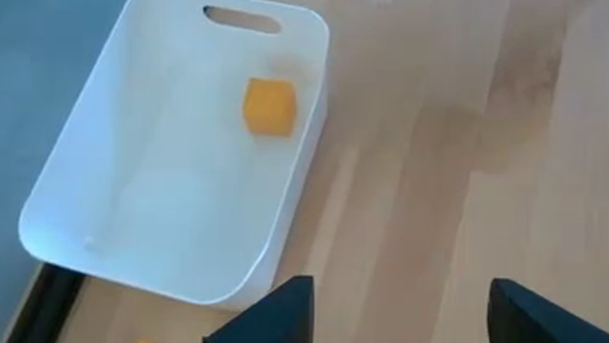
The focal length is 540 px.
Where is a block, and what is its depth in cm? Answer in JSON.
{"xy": [270, 105], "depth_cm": 39.1}
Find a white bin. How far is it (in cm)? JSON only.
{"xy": [158, 212], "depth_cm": 39.5}
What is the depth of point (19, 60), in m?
1.531
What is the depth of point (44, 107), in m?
1.469
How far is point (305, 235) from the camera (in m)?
0.386
